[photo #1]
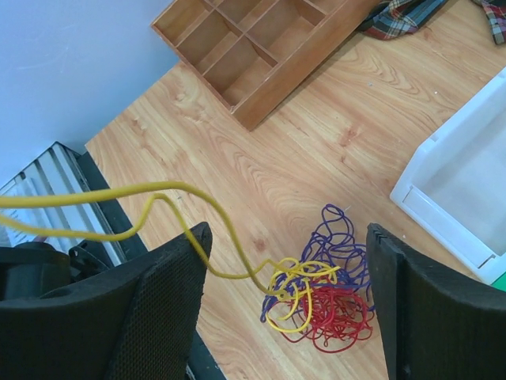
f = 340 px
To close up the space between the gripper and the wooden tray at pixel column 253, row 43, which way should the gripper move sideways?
left

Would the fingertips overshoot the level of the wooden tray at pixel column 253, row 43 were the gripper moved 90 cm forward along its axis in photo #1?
Yes.

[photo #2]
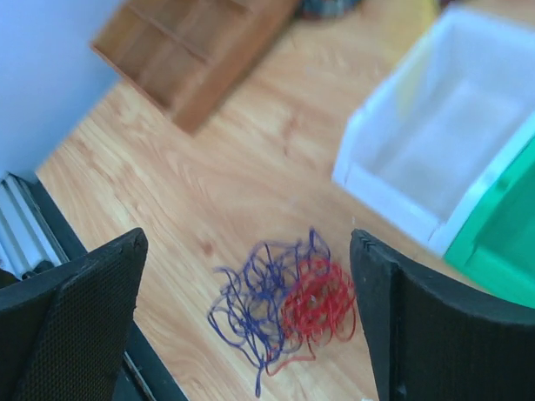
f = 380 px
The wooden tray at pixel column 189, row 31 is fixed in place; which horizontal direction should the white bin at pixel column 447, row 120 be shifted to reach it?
left

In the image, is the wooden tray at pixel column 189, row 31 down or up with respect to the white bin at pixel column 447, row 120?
up

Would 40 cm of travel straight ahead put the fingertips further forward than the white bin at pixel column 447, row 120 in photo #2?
Yes.

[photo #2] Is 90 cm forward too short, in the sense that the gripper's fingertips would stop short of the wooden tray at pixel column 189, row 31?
No.

